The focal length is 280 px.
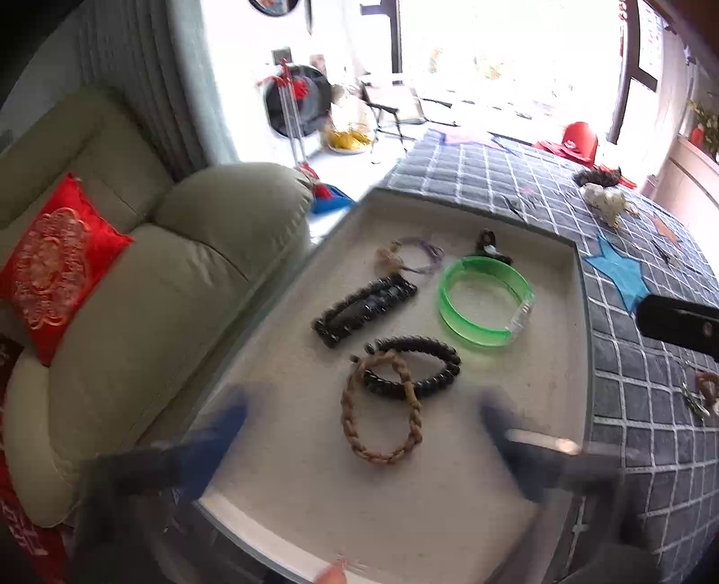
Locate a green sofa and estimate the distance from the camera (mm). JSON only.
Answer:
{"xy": [148, 306], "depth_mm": 347}

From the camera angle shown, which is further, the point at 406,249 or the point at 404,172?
the point at 404,172

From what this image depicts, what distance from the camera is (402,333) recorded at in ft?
0.616

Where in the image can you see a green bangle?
(485, 301)

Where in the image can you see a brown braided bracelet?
[382, 411]

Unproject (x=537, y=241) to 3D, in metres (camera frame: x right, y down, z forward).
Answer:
(0.159, -0.060, 0.212)

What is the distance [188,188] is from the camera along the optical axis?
53.1 centimetres

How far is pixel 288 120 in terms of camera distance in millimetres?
947

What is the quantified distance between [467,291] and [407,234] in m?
0.081

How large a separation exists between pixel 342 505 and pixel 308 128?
1.903m

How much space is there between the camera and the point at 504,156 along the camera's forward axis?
0.406 m

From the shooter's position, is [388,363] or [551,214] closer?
[388,363]

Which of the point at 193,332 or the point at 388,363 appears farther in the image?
the point at 193,332

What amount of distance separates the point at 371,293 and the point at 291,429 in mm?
110

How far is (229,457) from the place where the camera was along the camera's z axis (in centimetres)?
13.9

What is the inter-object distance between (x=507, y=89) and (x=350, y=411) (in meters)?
2.280

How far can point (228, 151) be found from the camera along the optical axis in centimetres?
68.5

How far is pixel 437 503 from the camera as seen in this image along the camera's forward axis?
11.9 cm

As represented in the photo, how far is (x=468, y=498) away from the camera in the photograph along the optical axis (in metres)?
0.118

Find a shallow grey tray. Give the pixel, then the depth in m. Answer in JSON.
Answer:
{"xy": [583, 360], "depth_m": 0.136}

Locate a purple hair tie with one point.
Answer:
[416, 256]

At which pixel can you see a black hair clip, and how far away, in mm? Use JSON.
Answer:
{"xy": [364, 310], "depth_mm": 192}

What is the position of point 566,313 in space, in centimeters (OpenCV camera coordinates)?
(16.9, 0.5, 18.5)
